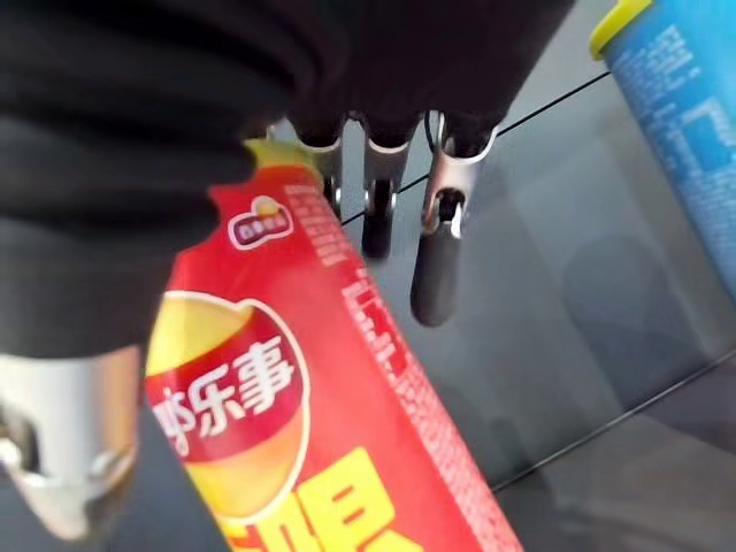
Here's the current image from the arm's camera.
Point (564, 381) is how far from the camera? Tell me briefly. I'd say 25.5 centimetres.
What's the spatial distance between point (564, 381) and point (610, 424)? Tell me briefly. Best guess: 4.0 centimetres.
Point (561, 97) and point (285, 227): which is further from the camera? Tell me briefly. That's point (561, 97).
